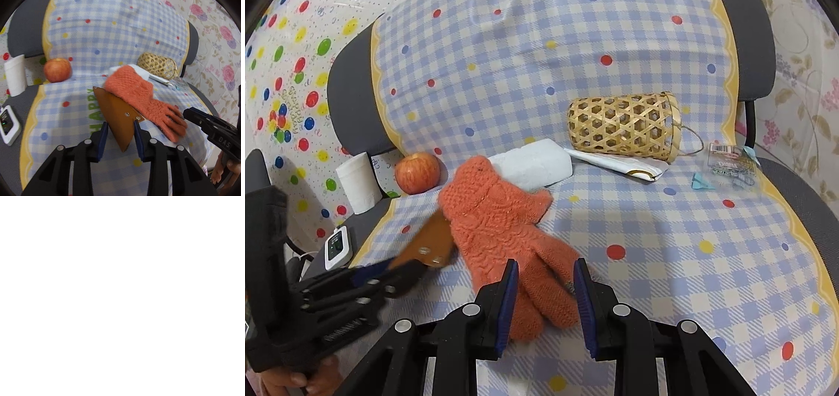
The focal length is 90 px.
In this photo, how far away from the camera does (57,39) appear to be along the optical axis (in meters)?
0.164

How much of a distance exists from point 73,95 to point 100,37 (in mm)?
171

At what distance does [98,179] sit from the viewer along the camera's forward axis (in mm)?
84

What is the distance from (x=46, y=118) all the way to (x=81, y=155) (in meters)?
0.131

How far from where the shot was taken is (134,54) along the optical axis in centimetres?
29.0

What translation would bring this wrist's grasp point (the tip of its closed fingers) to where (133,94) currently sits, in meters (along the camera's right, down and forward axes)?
(0.025, -0.048, 0.039)

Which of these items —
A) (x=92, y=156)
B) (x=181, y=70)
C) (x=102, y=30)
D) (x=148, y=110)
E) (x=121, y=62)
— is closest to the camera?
(x=92, y=156)

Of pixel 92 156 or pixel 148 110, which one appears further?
pixel 148 110

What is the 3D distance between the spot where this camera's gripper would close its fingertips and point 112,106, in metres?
0.031

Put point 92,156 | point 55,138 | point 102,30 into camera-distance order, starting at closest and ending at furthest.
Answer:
point 92,156, point 55,138, point 102,30

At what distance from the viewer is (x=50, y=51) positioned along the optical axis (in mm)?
178

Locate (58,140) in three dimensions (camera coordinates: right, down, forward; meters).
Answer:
(-0.096, 0.060, 0.111)

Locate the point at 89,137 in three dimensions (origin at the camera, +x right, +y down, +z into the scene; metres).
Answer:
(-0.046, 0.053, 0.126)

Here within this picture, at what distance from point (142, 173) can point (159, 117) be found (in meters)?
0.098

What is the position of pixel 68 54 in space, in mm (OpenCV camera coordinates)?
(-151, -137, 215)

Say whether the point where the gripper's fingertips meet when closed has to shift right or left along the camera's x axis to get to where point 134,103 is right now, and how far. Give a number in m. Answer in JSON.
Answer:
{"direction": "right", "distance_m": 0.026}

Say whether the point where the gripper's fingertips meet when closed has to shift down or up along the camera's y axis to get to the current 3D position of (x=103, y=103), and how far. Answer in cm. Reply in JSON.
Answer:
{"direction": "up", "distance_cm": 3.3}

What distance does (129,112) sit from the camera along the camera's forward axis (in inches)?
5.44

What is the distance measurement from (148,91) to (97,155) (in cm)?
14.9

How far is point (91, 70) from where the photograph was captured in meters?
0.273

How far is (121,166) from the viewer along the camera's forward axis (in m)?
0.101

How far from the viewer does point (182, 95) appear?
28.3cm

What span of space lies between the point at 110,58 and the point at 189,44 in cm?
41.2

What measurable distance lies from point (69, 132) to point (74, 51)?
21.7 cm

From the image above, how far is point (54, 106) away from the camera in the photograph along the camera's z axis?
15.4cm

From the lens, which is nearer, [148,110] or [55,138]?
[55,138]

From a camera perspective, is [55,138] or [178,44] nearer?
[55,138]
